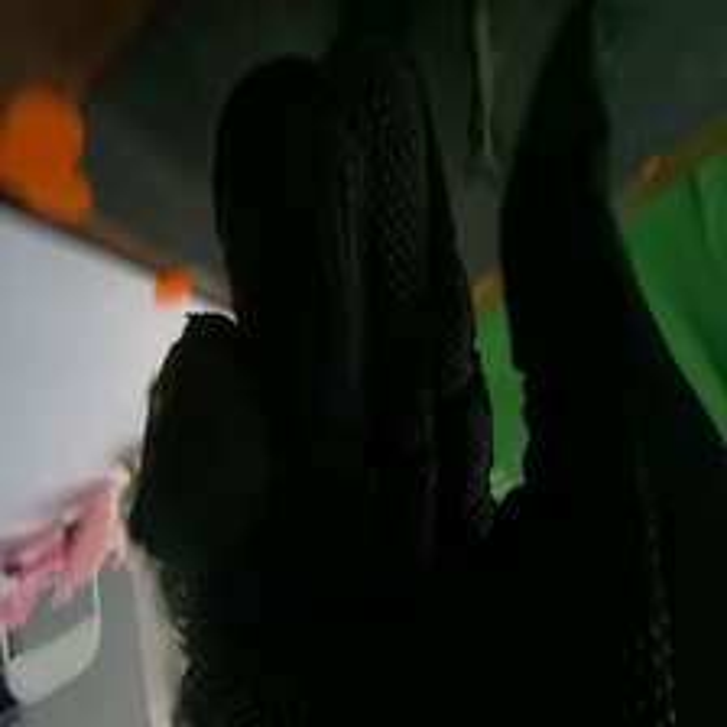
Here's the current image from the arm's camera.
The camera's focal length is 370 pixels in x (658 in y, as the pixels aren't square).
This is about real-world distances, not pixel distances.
Question: Calculate the distance from pixel (173,316) to pixel (92,222).
Answer: 4.7 centimeters.

Question: How far back from the lens is pixel (115,430)?
Answer: 19.8 centimeters.

Question: quick q: pixel (189,118) under 6 centimeters from the cam? Return a boolean.
Answer: False

